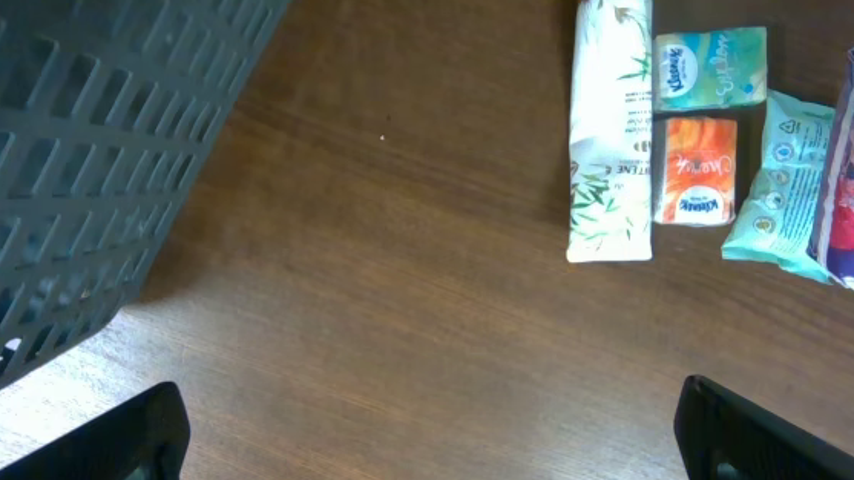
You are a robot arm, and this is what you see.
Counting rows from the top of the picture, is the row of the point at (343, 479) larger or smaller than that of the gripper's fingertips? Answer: larger
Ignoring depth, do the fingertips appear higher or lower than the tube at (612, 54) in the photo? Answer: lower
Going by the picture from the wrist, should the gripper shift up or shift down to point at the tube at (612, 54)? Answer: up
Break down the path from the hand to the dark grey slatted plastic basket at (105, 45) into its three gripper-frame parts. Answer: 13.3 centimeters left; 5.2 centimeters up; 14.0 centimeters forward
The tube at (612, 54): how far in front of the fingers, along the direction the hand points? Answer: about 27.6 centimeters
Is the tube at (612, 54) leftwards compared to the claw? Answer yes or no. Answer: no
